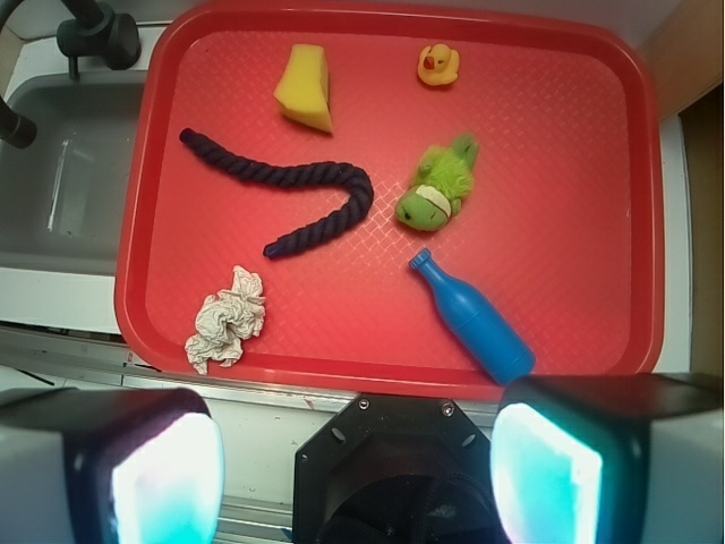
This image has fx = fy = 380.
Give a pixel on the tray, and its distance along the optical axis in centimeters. (x=589, y=169), 30 cm
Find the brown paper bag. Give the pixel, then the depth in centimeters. Not found.
